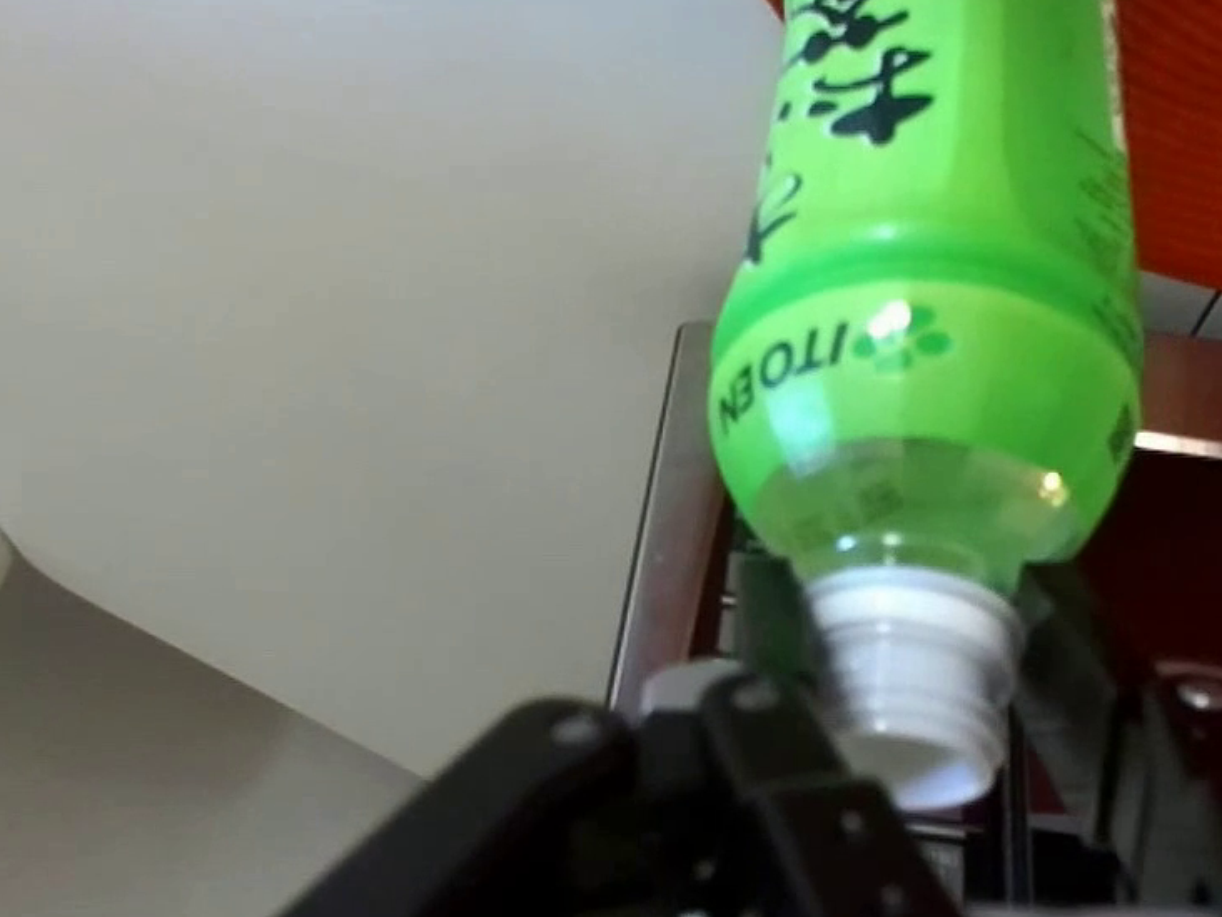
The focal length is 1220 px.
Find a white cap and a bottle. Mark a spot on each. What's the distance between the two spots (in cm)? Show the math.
White cap: pixel (924, 635), depth ≈ 15.6 cm
Bottle: pixel (930, 329), depth ≈ 16.6 cm
Gap across the image ≈ 4.0 cm
Depth gap = 16.6 − 15.6 = 1.0 cm
Straight-line distance = √(gap across the image² + depth gap²) = √(4.0² + 1.0²) = 4.1 cm
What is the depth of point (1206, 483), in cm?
30.7
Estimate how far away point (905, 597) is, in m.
0.159
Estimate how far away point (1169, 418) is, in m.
0.313
